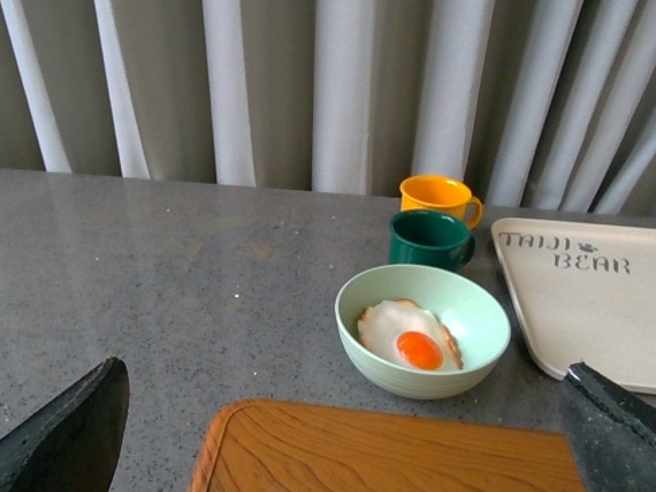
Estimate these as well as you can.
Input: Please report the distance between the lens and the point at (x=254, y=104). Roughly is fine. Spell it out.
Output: Sixty-four centimetres.
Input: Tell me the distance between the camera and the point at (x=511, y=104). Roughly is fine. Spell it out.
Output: Sixty-five centimetres.
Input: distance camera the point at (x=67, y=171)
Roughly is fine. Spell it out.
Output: Seventy-two centimetres.
